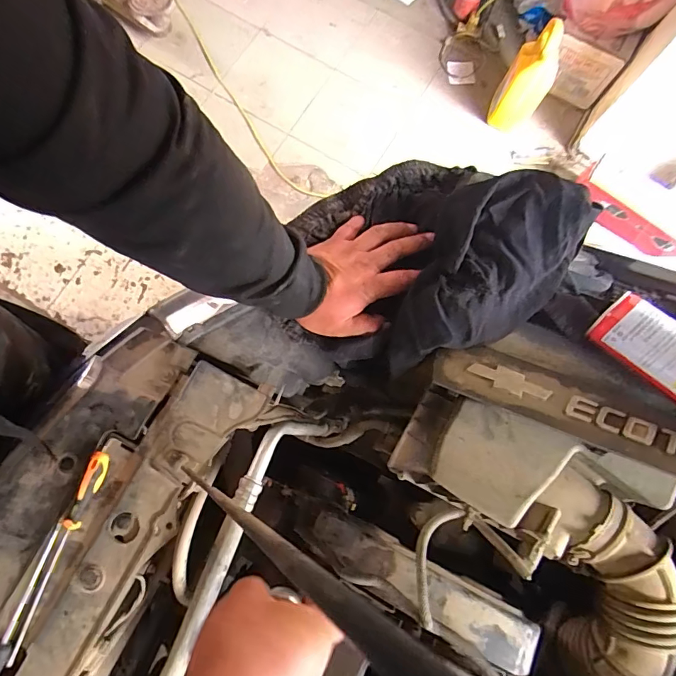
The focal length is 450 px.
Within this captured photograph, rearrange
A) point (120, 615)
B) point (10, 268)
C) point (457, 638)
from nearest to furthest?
point (457, 638)
point (120, 615)
point (10, 268)

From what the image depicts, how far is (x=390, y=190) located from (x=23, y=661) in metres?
0.668

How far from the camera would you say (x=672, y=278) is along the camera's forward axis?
569mm

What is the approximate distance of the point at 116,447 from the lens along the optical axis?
0.503m

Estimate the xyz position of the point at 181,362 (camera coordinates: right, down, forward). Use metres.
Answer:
(-0.193, 0.030, 0.540)

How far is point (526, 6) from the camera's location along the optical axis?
1573mm

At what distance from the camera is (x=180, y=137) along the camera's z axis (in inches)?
11.37

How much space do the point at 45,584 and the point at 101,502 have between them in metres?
0.101

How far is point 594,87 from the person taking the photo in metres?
1.511

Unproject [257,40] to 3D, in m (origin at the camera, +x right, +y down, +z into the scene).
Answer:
(-0.285, -1.032, 1.569)

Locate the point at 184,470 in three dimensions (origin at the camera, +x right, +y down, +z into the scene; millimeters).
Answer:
(-175, 150, 498)

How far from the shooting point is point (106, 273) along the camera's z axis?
4.297 ft

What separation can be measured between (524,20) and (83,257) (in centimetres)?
162.4

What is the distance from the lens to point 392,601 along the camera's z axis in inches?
19.14

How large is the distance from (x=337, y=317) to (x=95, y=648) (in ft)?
1.532

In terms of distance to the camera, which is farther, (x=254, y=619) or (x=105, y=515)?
(x=105, y=515)

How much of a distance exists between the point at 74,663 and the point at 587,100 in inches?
75.67

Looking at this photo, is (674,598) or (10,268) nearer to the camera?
(674,598)

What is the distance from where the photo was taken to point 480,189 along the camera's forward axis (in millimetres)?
533

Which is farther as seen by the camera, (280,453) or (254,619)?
(280,453)

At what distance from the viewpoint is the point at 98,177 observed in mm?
254

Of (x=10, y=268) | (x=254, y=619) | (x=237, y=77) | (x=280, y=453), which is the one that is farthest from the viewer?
(x=237, y=77)

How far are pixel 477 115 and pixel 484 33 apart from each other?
0.993 ft
